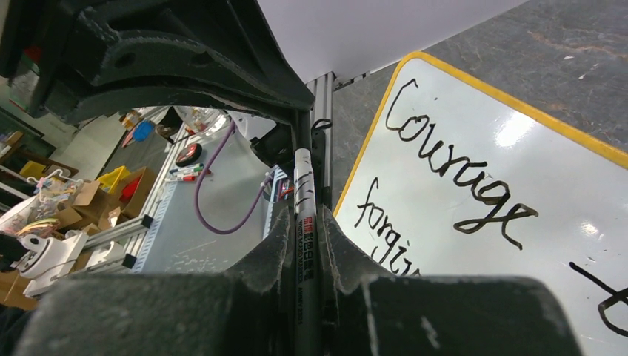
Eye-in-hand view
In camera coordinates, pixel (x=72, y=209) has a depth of 98.2 in.
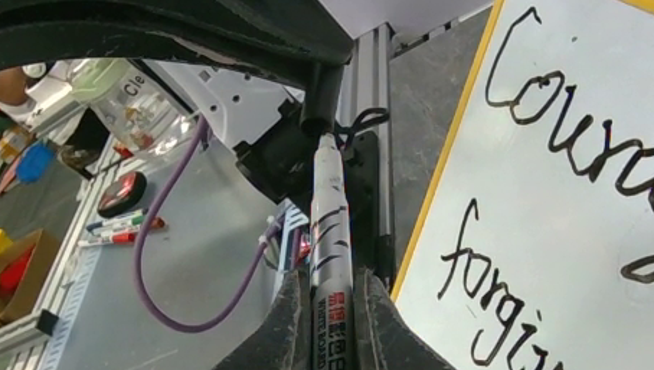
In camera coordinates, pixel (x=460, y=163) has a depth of 13.5 in.
